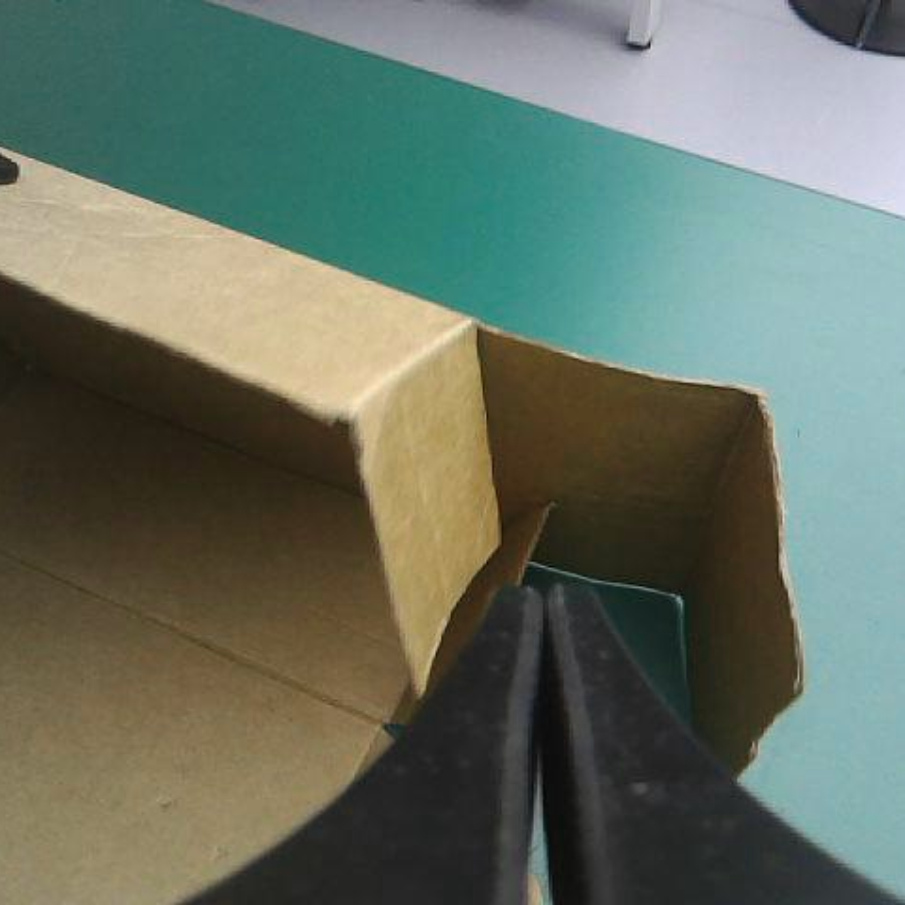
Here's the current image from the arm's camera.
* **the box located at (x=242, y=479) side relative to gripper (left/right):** Left.
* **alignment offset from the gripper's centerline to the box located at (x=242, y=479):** Left by 6.0in, down by 5.2in.
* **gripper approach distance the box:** 13.1in.
